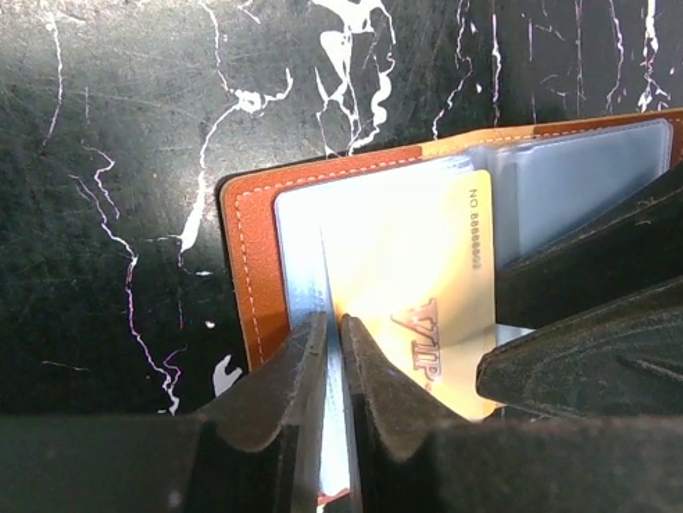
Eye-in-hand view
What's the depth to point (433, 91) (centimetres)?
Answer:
Depth: 16 centimetres.
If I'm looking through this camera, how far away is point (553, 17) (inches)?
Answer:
7 inches, roughly.
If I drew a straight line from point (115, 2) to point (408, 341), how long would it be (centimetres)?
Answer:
approx 11 centimetres
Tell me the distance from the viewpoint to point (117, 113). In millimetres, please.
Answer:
Its depth is about 117 millimetres.
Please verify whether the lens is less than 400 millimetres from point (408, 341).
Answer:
Yes.
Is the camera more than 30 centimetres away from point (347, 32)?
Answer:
No.
